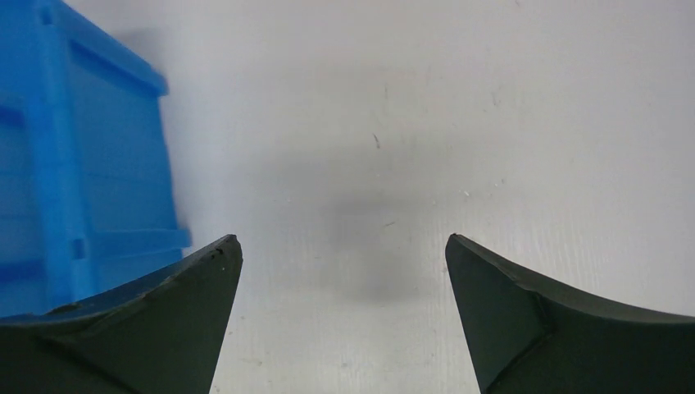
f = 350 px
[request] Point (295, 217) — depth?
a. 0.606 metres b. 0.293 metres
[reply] b
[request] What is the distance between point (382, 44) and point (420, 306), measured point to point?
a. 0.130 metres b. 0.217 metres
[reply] b
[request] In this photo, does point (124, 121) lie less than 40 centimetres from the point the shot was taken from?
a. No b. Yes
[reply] b
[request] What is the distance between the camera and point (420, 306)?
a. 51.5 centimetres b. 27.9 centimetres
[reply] b
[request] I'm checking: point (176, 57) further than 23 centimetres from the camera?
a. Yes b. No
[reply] a
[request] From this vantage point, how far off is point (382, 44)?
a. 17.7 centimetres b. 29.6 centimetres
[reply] b
